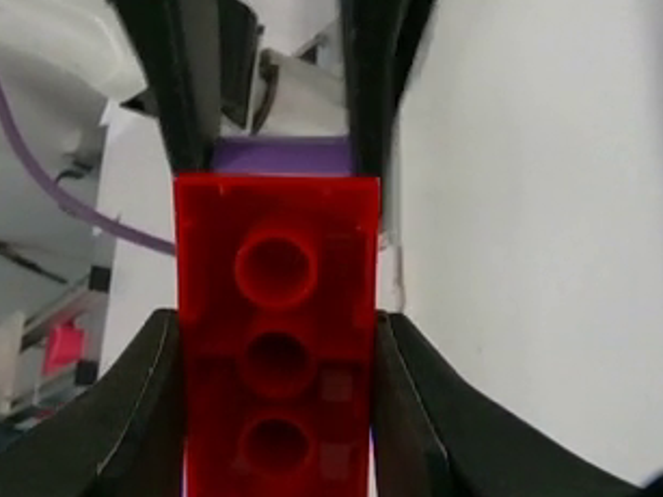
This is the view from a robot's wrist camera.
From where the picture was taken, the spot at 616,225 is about 0.38 m away.
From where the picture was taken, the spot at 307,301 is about 0.13 m away.
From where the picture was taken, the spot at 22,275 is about 1.99 m away.
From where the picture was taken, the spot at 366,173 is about 0.18 m away.
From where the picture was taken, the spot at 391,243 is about 0.52 m away.
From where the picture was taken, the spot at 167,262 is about 0.82 m away.
